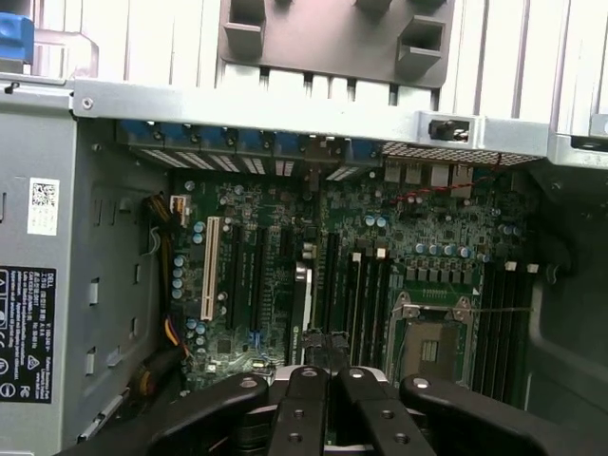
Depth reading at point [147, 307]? 11.4 inches.
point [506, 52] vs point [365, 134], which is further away Point [506, 52].
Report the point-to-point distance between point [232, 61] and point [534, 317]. 14.1 inches.
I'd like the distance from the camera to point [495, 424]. 3.3 inches.
